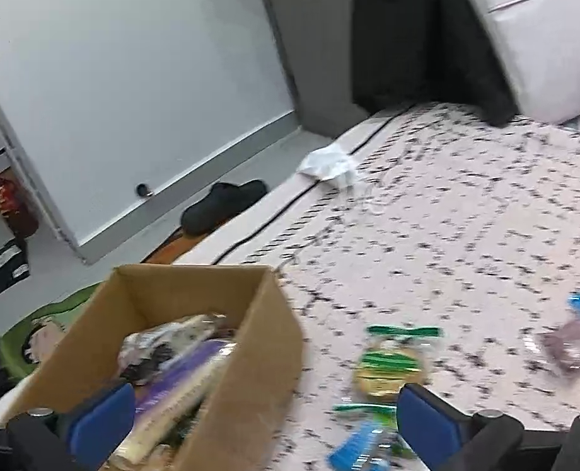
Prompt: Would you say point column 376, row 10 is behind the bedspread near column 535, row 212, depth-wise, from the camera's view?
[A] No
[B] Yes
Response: [B] Yes

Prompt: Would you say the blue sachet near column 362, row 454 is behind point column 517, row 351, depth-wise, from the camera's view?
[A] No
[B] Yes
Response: [A] No

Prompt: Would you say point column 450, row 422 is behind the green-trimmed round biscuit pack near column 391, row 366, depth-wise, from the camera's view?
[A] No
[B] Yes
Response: [A] No

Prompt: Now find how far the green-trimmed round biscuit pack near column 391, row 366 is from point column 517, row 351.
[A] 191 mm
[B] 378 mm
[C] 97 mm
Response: [C] 97 mm

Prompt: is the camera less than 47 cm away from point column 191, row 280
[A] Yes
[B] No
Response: [A] Yes

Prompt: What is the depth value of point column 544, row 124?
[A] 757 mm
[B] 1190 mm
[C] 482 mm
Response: [C] 482 mm

